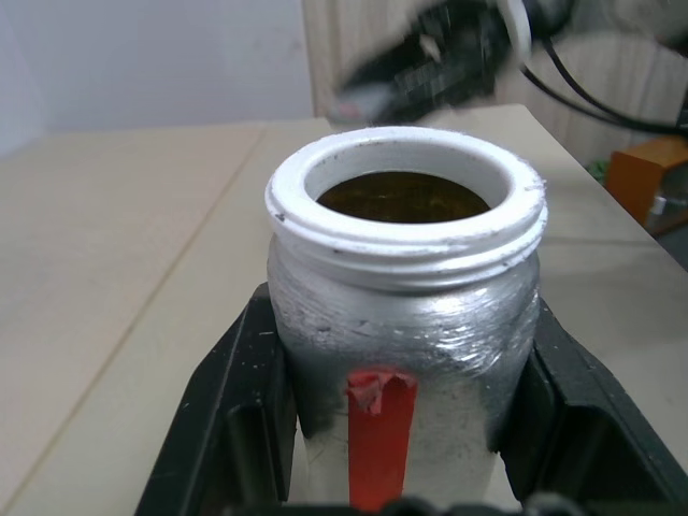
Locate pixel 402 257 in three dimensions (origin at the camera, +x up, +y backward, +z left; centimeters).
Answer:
(0.0, -5.1, -0.7)

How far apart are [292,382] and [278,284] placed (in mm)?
19

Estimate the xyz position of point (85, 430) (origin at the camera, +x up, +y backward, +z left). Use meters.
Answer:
(-0.089, -0.218, 0.134)

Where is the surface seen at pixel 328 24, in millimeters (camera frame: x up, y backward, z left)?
(516, -921, 35)

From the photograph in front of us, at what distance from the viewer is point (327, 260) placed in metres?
0.055

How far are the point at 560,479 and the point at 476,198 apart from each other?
0.046 m

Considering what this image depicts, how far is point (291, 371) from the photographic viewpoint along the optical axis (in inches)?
2.73

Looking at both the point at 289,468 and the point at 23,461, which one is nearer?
the point at 289,468

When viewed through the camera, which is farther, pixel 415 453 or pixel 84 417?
pixel 84 417

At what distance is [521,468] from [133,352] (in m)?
0.247

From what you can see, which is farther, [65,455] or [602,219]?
[602,219]

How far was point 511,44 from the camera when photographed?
0.223m

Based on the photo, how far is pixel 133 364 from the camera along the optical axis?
25.0 centimetres

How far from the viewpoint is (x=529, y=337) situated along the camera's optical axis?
0.063 meters

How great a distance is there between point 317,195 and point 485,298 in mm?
31

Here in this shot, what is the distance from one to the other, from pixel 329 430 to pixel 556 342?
3.9 cm

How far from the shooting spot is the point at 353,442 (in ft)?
0.218

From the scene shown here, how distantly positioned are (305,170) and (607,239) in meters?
0.327

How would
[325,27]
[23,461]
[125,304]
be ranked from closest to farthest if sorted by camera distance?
1. [23,461]
2. [125,304]
3. [325,27]

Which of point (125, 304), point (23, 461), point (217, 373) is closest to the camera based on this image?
point (217, 373)

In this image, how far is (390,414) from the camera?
61 millimetres

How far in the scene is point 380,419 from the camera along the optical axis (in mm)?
62

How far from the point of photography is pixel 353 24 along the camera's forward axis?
0.930 meters
